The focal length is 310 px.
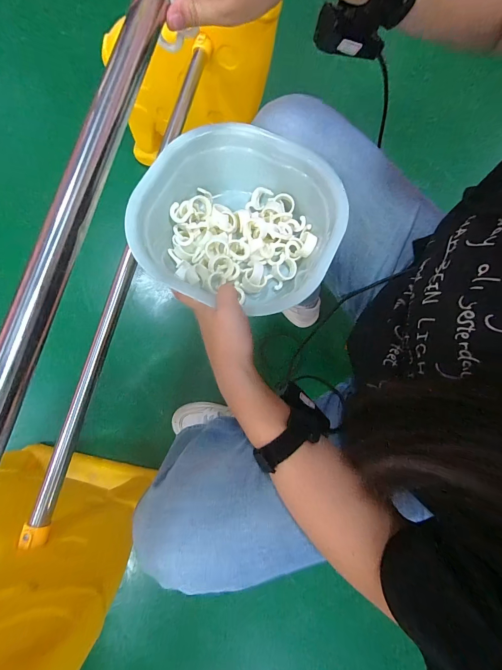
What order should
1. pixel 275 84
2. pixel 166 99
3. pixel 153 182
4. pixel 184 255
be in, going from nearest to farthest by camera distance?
pixel 153 182
pixel 184 255
pixel 275 84
pixel 166 99

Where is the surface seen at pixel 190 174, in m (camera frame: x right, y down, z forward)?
(-0.081, -0.215, 0.420)

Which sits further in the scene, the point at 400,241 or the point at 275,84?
the point at 275,84

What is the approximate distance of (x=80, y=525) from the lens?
453mm

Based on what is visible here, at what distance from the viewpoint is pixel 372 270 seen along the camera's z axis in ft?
1.511

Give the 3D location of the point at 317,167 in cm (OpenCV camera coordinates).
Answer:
(8.4, -21.3, 39.7)

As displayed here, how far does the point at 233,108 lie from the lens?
0.665 metres

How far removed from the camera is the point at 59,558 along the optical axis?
0.378 m

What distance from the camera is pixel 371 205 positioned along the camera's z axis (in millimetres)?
418

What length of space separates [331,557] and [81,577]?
0.942 feet

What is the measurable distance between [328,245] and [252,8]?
21.9cm

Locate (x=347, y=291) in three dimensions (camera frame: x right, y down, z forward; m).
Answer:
(0.153, -0.069, 0.493)

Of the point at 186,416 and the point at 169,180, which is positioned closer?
the point at 169,180

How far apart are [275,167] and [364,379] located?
308 millimetres

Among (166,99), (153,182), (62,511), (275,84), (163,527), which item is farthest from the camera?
(166,99)

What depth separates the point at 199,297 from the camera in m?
0.342

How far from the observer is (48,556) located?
1.233 ft

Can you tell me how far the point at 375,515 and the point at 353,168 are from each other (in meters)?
0.399

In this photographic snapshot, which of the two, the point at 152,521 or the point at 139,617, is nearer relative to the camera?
the point at 152,521

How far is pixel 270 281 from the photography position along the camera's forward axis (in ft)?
1.422

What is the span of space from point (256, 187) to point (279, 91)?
1.120ft

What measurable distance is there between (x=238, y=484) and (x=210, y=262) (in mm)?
264

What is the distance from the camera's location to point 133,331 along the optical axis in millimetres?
810
